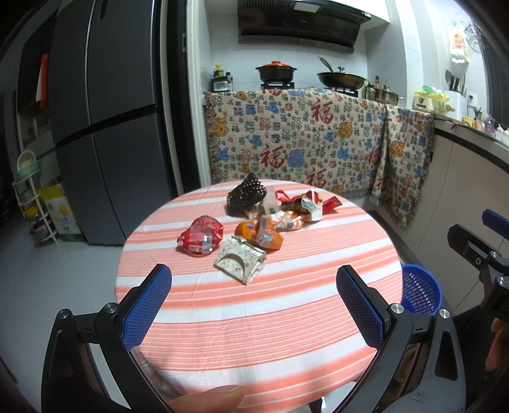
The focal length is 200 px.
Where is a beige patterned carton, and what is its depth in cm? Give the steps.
Location: (240, 260)
Opposite edges: (230, 276), (250, 244)
Size in the image = √((250 − 230)² + (276 − 244)²) = 38 px
Actual size ≈ 7.3 cm
Distance = focal length × actual size ÷ size in the image = 200 × 7.3 ÷ 38 = 38.4 cm
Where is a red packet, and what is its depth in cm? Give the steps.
Location: (200, 236)
Opposite edges: (186, 253), (218, 221)
Size in the image = √((218 − 186)² + (253 − 221)²) = 45 px
Actual size ≈ 10.0 cm
Distance = focal length × actual size ÷ size in the image = 200 × 10.0 ÷ 45 = 44.4 cm
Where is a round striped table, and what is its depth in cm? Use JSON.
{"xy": [254, 318], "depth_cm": 28.1}
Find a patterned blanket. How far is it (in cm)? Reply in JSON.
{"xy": [302, 137], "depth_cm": 89.3}
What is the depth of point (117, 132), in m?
0.726
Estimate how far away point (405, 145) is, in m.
0.765
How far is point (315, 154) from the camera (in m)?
0.948
